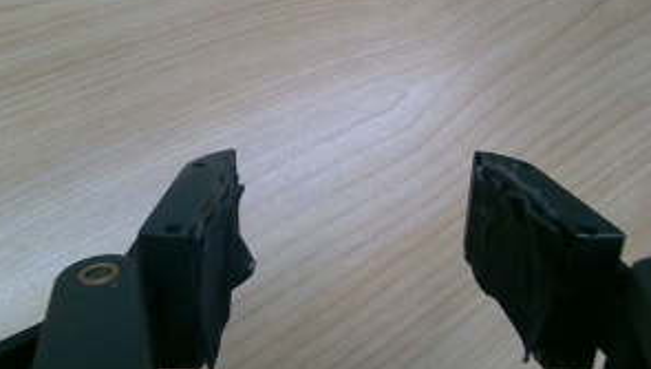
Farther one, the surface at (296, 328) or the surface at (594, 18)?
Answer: the surface at (594, 18)
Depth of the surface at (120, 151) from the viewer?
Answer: 15.3 cm
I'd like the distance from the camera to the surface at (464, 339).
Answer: 16.3 cm
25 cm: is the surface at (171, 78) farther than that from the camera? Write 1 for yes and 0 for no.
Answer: 0
